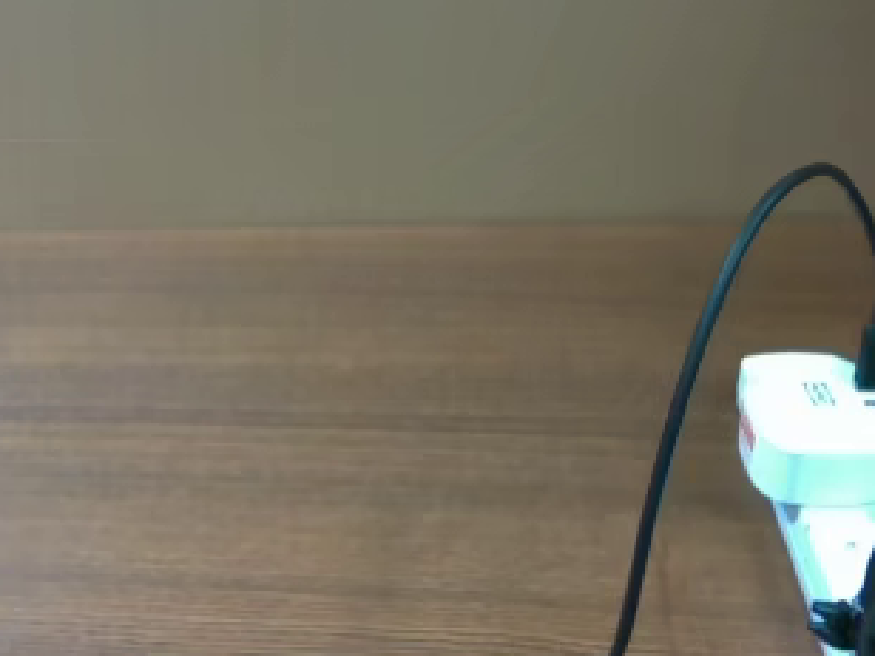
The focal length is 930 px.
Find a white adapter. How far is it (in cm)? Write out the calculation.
Position in the image: (842, 444)
Edge pixels: (845, 359), (845, 504)
Span in pixels = 504 - 359 = 145 px
Actual span ≈ 5.4 cm
Depth = focal length × actual span / span in pixels = 930 × 5.4 / 145 = 34.6 cm
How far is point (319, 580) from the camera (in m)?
0.34
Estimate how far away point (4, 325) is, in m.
0.54
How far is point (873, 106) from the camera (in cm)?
59.2
